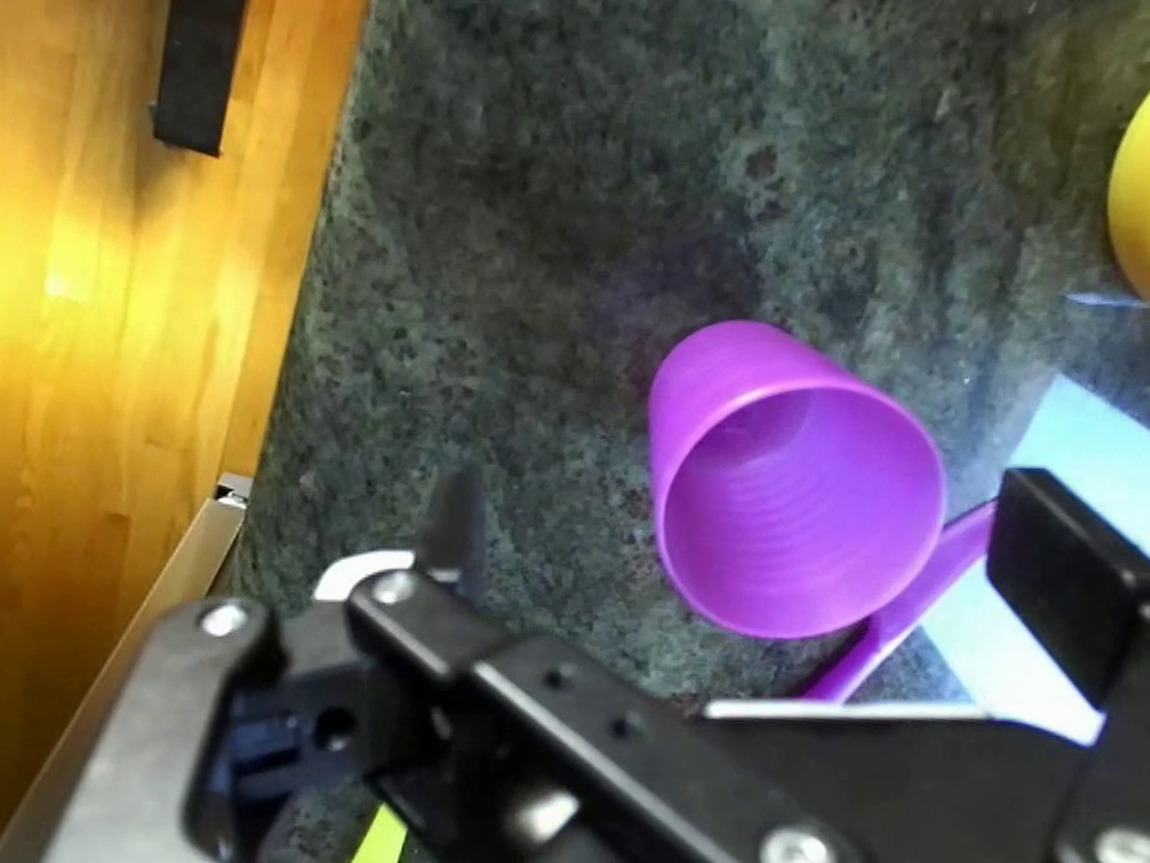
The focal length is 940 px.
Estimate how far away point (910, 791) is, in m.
0.09
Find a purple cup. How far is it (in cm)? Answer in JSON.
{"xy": [798, 491], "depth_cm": 30.8}
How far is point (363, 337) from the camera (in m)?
0.31
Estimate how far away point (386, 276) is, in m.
0.30
